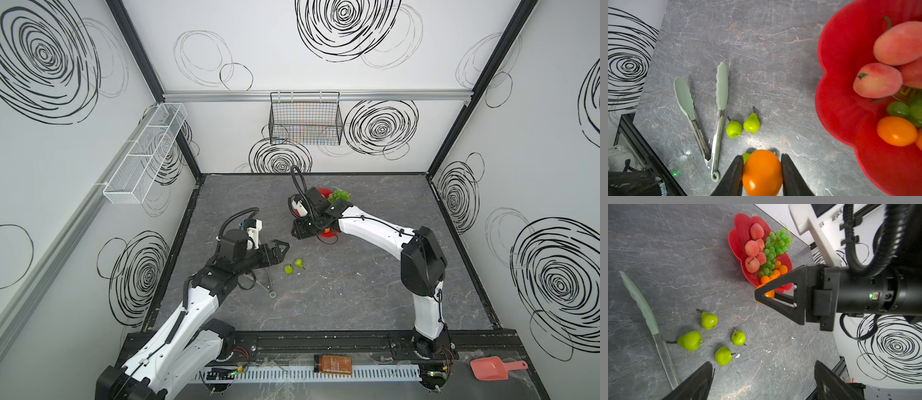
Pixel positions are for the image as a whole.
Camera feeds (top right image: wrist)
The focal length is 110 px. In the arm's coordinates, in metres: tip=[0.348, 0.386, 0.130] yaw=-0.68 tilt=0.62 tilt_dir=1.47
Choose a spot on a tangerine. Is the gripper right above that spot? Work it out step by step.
Tangerine: at (762, 171)
Where the gripper would land: (762, 160)
Offset right in the picture ≈ 0.007 m
Offset up in the picture ≈ 0.001 m
Picture right, in the arm's axes = (cos(yaw), sin(yaw)) = (cos(-0.68), sin(-0.68)) = (0.778, -0.629)
Picture up, in the arm's axes = (-sin(yaw), cos(yaw)) = (0.629, 0.778)
Move = offset right * picture right + offset up * picture up = 0.007 * (0.778, -0.629) + 0.001 * (0.629, 0.778) = (0.006, -0.004) m
Goal = tip + move = (0.348, 0.386) + (0.006, -0.004) = (0.354, 0.382) m
Length of the move = sqrt(0.006^2 + (-0.004)^2) = 0.007 m
Lined up (within 0.02 m)? 0.007 < 0.02, so yes
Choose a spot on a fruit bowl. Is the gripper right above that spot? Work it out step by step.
Fruit bowl: at (845, 105)
Where the gripper would land: (762, 160)
Offset right in the picture ≈ 0.089 m
Offset up in the picture ≈ 0.045 m
Picture right, in the arm's axes = (cos(yaw), sin(yaw)) = (cos(-0.68), sin(-0.68)) = (0.778, -0.629)
Picture up, in the arm's axes = (-sin(yaw), cos(yaw)) = (0.629, 0.778)
Move = offset right * picture right + offset up * picture up = 0.089 * (0.778, -0.629) + 0.045 * (0.629, 0.778) = (0.098, -0.021) m
Goal = tip + move = (0.348, 0.386) + (0.098, -0.021) = (0.446, 0.365) m
Length of the move = sqrt(0.098^2 + (-0.021)^2) = 0.100 m
Lined up (within 0.02 m)? 0.100 >= 0.02, so no
